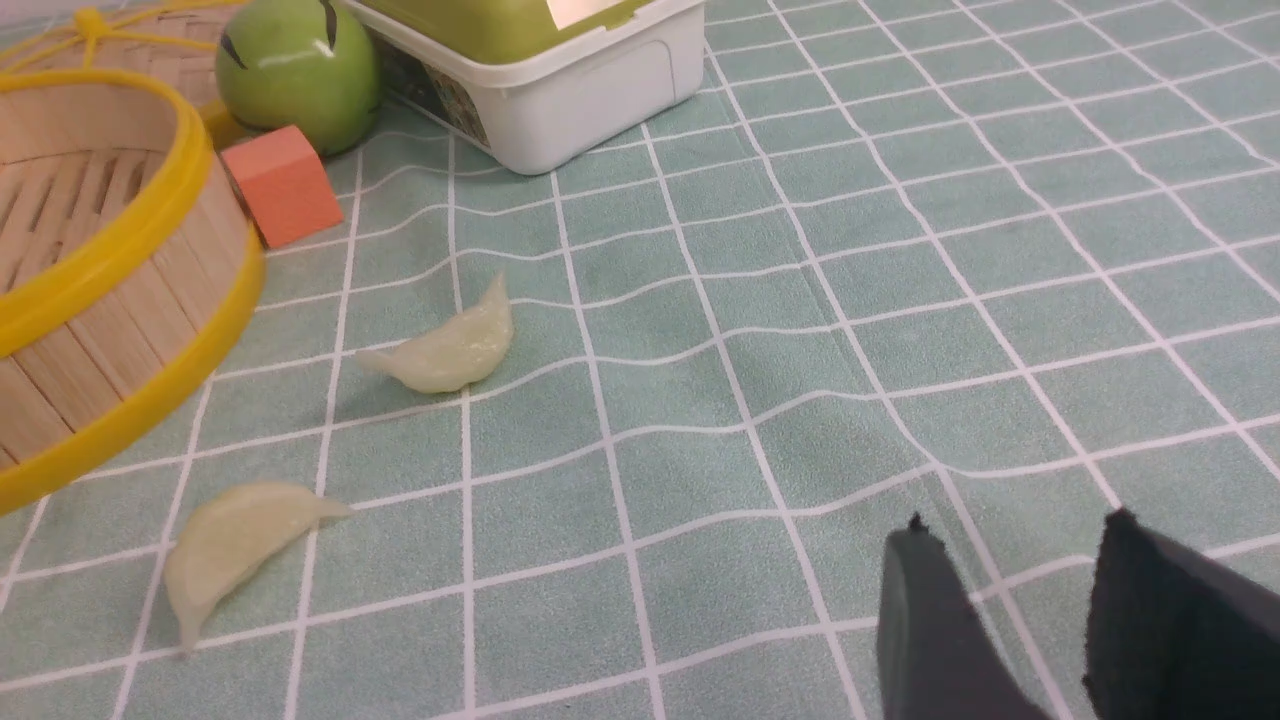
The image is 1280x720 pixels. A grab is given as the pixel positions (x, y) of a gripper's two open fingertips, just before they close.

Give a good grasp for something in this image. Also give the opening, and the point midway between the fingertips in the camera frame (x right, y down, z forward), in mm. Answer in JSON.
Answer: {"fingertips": [[137, 614], [373, 500]], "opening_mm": 71, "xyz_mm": [-120, 54, 273]}

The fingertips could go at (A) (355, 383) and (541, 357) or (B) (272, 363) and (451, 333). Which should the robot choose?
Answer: A

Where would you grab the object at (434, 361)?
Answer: [[361, 420], [549, 287]]

